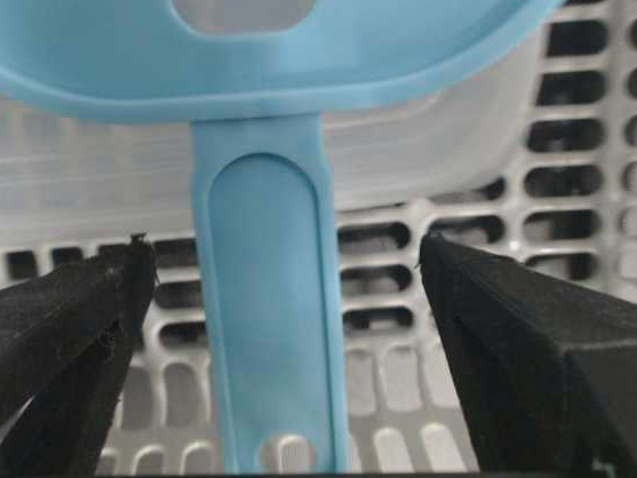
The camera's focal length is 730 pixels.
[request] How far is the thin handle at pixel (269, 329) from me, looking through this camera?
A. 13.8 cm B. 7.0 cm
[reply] A. 13.8 cm
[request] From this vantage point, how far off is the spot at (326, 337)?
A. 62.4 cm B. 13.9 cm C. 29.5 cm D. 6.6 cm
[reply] B. 13.9 cm
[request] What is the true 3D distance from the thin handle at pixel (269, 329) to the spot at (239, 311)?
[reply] 0.7 cm
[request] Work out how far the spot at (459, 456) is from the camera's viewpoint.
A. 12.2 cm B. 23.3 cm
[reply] B. 23.3 cm
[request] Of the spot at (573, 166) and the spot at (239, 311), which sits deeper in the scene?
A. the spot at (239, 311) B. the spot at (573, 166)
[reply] B. the spot at (573, 166)
